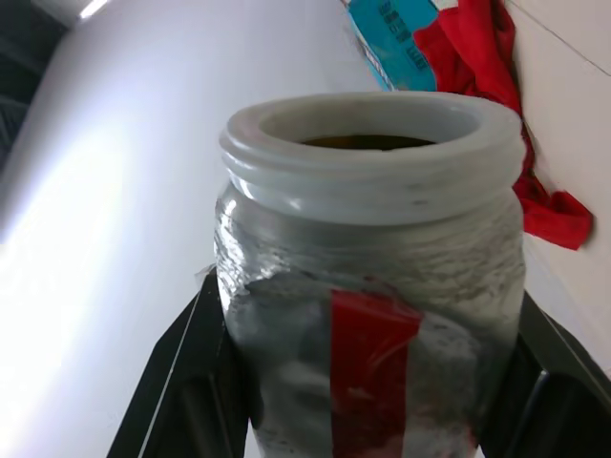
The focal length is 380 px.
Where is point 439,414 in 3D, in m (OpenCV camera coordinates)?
(0.022, 0.030, 0.060)

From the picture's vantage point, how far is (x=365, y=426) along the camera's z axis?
0.060 m

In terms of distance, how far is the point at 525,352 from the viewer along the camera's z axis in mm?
61

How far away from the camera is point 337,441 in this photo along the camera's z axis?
0.205 ft

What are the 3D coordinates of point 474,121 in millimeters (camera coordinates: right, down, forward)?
(28, -18, 62)

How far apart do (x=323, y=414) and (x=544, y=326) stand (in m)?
0.042

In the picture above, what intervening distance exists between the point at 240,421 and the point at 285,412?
0.036ft

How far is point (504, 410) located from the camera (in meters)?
0.064

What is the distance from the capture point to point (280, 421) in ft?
0.215

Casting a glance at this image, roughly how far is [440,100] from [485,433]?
0.200ft

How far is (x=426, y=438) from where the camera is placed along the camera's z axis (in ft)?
0.205

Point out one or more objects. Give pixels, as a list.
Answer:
- jar (368, 315)

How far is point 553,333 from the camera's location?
2.55 inches

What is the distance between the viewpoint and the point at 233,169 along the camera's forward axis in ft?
0.190

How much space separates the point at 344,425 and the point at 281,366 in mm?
14
